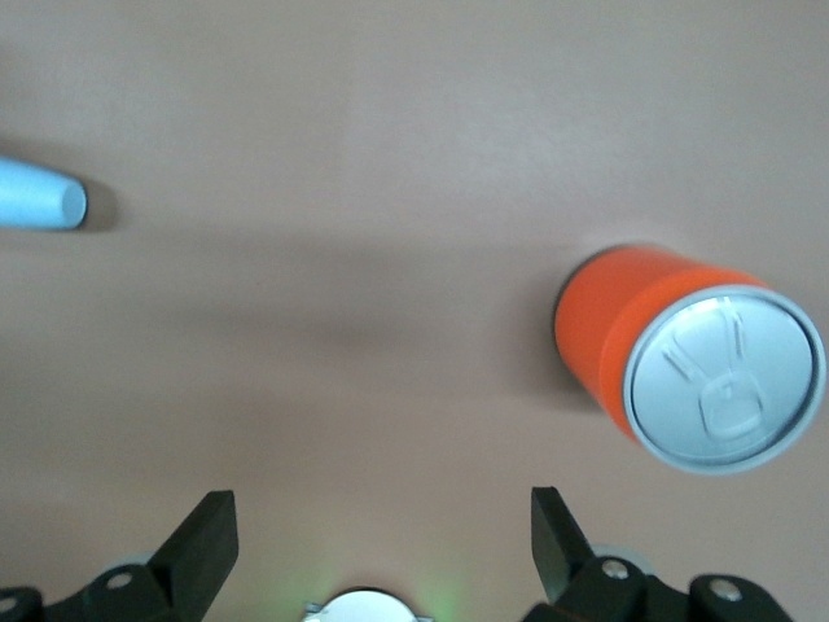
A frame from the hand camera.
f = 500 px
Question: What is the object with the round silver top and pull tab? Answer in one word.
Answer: Can

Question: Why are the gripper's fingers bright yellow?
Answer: They aren't yellow; they're black.

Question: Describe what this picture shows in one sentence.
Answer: A camera above a robot gripper with black fingers looks down at a plain greyish surface holding an orange can with a silver lid and, at the left edge, a light blue object with a rounded end.

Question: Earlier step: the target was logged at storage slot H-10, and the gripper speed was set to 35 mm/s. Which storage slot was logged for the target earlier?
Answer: The target was logged at storage slot H-10.

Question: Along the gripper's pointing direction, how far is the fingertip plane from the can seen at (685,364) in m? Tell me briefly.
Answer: 0.245 metres or so.

